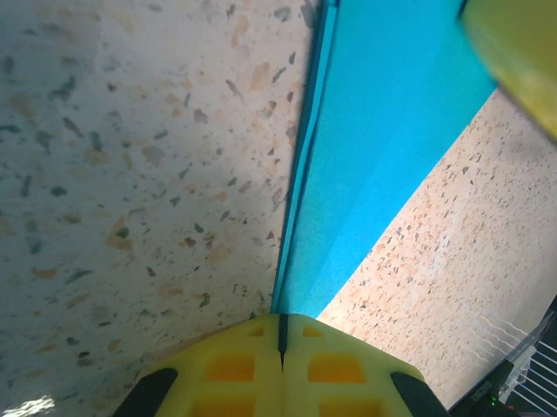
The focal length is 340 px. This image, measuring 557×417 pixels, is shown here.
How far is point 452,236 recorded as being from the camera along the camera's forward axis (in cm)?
14.9

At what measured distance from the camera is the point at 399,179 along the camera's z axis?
0.337ft

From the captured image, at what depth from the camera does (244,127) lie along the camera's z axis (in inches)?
2.49

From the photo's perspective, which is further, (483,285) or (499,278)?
(499,278)

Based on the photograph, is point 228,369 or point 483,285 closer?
point 228,369

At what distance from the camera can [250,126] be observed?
0.064 m

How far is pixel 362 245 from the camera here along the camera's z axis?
0.104 metres

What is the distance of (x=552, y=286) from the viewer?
16.77 inches

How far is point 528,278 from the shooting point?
1.001 feet

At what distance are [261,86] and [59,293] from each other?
4.9 cm

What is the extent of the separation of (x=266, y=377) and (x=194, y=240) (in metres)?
0.029

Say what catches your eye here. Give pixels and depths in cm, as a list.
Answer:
- paper [383,130]: 8.8 cm

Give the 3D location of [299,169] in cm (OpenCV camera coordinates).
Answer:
(0.5, -0.8, 7.5)

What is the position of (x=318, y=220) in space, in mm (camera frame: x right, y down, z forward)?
(10, 3, 86)

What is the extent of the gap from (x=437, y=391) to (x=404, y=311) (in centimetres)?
15.8

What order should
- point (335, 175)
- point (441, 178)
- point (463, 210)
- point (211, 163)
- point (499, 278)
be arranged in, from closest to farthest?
point (211, 163)
point (335, 175)
point (441, 178)
point (463, 210)
point (499, 278)

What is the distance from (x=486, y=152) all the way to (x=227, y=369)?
12.9 cm

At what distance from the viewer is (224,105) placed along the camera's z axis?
2.32 inches
